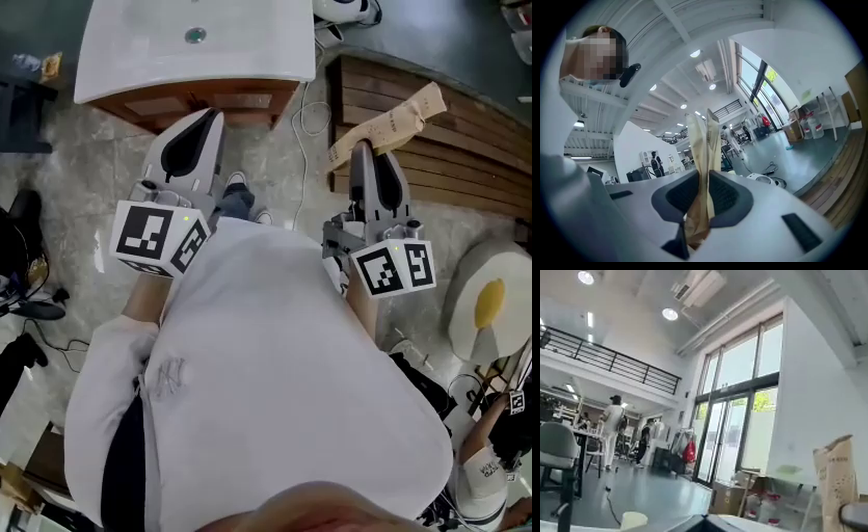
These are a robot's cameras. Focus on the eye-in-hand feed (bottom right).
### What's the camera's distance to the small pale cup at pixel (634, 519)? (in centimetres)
49 centimetres from the camera.

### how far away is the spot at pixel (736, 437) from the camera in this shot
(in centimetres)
420 centimetres.

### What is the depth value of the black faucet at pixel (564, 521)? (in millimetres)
370 millimetres.

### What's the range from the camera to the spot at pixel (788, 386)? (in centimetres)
Roughly 304 centimetres.

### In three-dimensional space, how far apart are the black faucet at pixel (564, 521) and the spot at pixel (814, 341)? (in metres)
The distance is about 3.74 metres.

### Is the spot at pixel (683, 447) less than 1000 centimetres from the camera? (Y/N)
Y.

